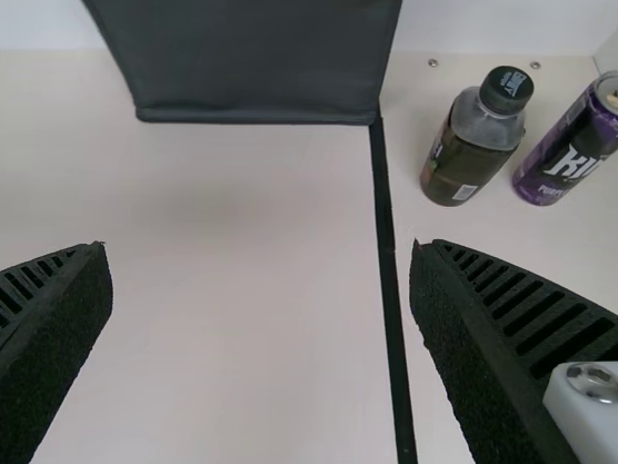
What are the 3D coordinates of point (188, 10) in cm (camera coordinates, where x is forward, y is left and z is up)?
(39.2, 11.1, 20.4)

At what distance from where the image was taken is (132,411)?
0.394 meters

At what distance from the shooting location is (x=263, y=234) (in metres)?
0.474

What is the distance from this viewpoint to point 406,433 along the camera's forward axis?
15.70 inches

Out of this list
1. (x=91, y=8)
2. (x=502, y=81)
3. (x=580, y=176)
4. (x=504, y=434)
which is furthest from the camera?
(x=580, y=176)

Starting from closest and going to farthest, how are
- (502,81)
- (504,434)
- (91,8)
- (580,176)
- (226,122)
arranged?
(504,434), (502,81), (91,8), (580,176), (226,122)

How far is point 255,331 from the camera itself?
43.0cm

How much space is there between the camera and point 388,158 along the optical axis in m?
0.523

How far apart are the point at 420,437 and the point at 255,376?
0.524 feet

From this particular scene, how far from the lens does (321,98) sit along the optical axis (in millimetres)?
511

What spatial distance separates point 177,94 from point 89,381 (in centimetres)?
31.9

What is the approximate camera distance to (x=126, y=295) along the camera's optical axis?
438mm

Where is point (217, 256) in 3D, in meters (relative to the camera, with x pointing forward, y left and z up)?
(0.461, 0.097, -0.026)

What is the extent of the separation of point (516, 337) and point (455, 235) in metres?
0.425

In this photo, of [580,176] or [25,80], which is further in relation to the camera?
[25,80]

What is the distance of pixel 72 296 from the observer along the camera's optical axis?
93mm

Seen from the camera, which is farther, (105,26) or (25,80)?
(25,80)

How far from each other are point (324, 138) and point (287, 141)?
4.5 centimetres

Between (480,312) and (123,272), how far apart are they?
1.405 feet

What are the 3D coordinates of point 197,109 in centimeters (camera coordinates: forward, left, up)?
(52.2, 13.6, 14.8)

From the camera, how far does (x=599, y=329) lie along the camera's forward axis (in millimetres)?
79

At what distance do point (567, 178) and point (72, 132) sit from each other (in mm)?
560

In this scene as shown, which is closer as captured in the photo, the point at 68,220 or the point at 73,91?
the point at 68,220
